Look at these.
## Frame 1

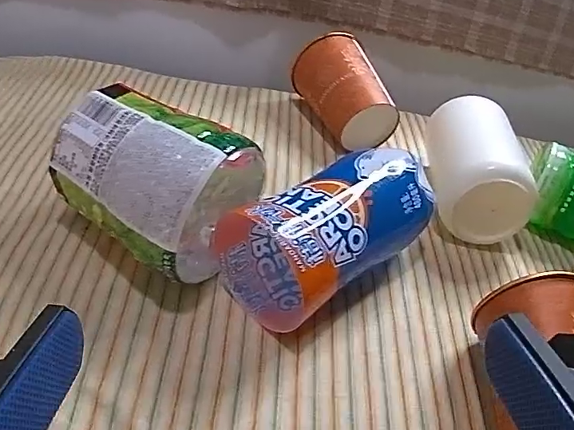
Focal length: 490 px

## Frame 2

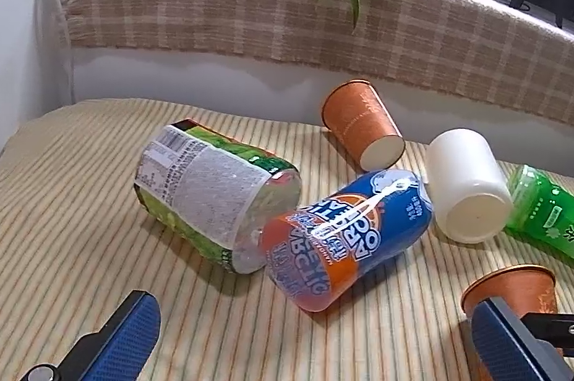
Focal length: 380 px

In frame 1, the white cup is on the right.
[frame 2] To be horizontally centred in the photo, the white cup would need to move left.
